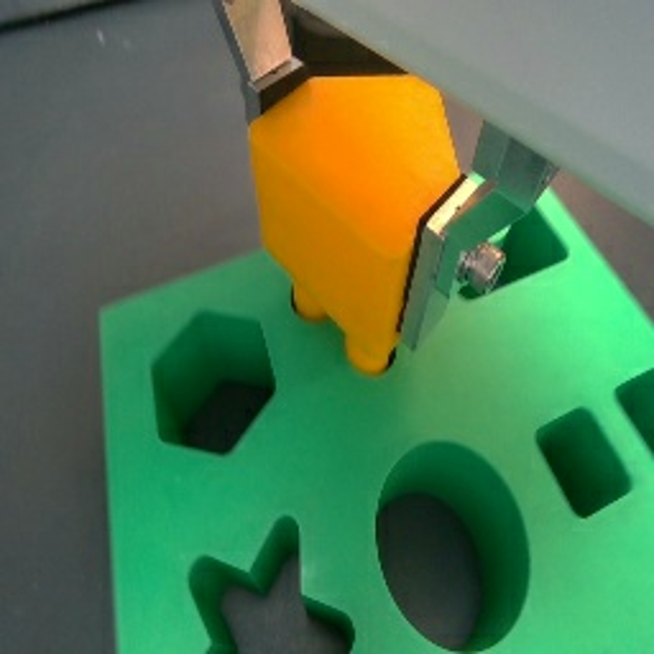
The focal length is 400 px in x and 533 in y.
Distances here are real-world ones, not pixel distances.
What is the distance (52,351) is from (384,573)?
0.202m

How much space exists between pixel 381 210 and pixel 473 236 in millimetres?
26

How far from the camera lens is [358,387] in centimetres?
16.2

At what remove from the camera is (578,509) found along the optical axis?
0.175 meters

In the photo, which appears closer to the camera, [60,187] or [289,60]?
[289,60]

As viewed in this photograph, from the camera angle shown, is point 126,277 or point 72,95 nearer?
point 126,277

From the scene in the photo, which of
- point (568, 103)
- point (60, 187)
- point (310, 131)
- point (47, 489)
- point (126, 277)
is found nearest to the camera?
point (568, 103)

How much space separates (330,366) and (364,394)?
0.016 m

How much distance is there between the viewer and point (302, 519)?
0.459ft

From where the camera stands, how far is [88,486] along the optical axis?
0.195m

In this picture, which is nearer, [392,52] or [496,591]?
[392,52]

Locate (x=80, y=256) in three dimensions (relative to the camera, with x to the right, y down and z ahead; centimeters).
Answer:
(-15.5, -3.6, 25.8)

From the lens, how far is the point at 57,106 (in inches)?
12.87

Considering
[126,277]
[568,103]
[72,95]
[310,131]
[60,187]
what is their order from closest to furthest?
1. [568,103]
2. [310,131]
3. [126,277]
4. [60,187]
5. [72,95]

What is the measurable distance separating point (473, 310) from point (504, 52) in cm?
12.3

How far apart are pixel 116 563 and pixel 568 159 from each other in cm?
15.2

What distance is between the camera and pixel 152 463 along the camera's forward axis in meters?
0.149

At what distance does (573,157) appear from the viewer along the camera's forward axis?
6.4 cm

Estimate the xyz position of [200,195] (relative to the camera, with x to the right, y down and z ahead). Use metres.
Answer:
(-0.084, -0.071, 0.281)

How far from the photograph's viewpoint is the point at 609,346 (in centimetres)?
16.9

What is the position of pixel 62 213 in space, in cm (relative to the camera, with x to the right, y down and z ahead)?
(-17.8, -6.1, 27.4)

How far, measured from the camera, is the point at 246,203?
0.277m

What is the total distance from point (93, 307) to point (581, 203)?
326 millimetres
